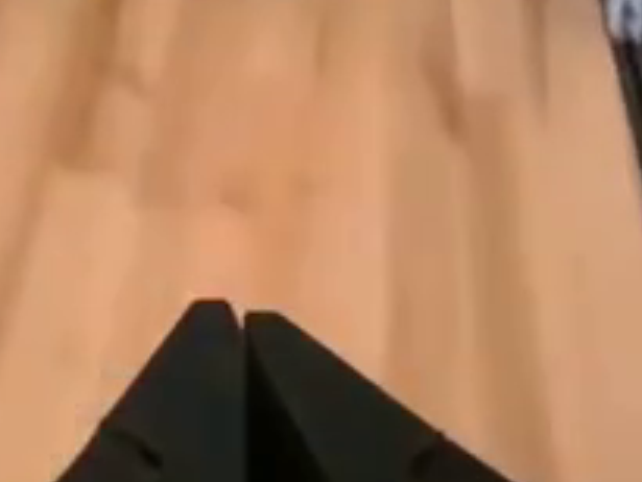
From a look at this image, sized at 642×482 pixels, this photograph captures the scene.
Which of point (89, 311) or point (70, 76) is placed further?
point (70, 76)

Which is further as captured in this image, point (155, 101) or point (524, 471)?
point (155, 101)

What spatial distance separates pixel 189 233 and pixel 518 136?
20.3 centimetres

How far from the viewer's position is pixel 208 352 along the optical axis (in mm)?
93

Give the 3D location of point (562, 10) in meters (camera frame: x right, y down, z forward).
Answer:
(0.153, -0.150, 0.681)

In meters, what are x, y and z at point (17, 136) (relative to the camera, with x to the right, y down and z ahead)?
(-0.168, -0.058, 0.542)

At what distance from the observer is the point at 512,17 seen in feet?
2.20

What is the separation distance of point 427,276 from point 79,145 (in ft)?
0.65

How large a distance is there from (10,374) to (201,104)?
0.20m

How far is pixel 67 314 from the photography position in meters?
0.47

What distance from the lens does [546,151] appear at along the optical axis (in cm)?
59.3

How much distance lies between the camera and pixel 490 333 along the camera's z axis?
50.7 centimetres

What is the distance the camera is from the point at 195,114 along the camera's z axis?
1.878 ft

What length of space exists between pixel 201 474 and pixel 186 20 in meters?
0.58

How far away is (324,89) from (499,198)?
12.0 cm

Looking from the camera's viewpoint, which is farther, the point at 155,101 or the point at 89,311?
the point at 155,101

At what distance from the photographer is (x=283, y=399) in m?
0.09

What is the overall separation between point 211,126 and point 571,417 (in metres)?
0.24

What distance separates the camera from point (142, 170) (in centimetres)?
54.0

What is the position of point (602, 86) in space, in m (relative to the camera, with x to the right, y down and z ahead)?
(0.165, -0.094, 0.637)

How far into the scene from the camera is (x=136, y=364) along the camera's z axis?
0.46 meters
